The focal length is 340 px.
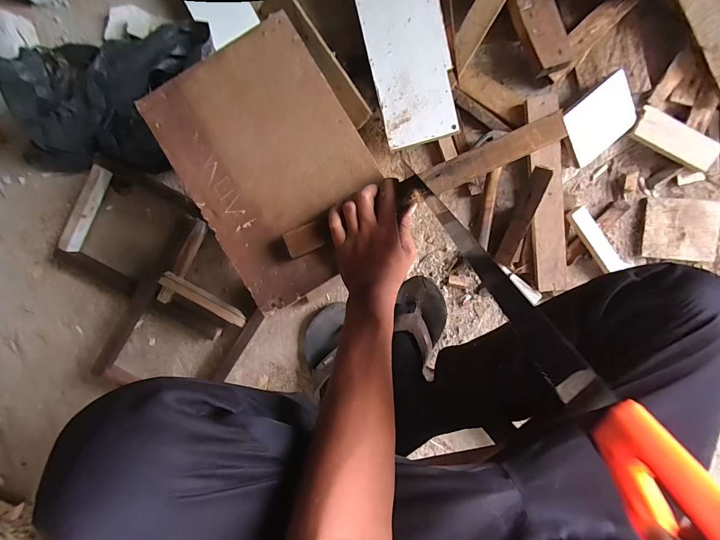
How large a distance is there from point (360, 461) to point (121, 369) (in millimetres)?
580

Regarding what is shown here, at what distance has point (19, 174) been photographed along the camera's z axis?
64.0 centimetres

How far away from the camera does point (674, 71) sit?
0.62 meters

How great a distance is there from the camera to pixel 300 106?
42.3 centimetres

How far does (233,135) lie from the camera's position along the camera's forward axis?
42.5 cm

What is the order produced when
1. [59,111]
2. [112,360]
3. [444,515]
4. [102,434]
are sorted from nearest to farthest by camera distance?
[102,434]
[444,515]
[59,111]
[112,360]

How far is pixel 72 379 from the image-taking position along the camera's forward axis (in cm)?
67.0

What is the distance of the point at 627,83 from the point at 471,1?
30.4 centimetres

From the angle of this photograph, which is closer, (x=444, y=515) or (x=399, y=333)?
(x=444, y=515)

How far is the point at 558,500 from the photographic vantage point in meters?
0.33

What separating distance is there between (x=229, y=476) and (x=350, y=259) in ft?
0.79

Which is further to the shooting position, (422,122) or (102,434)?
(422,122)

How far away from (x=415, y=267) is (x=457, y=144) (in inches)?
9.43

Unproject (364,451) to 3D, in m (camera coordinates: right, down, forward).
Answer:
(0.003, 0.142, 0.264)

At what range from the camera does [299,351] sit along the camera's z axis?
2.202 ft

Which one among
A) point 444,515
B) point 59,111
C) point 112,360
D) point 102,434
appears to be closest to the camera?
point 102,434

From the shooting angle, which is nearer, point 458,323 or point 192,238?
point 192,238

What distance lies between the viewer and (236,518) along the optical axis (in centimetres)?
24.2

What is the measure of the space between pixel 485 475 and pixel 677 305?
0.28m

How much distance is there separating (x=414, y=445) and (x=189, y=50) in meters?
0.79

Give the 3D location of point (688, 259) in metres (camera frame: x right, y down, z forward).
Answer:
(0.630, -0.021, 0.672)

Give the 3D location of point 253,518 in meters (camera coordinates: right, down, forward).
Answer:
(-0.080, 0.185, 0.249)

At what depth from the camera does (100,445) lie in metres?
0.21
